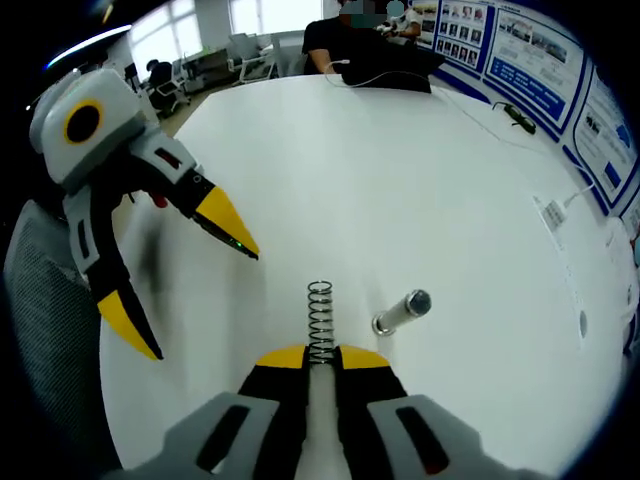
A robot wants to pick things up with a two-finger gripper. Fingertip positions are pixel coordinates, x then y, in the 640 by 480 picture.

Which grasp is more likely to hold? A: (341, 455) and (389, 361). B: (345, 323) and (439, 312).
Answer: B

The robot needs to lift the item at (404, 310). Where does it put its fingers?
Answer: [[388, 347], [406, 290]]

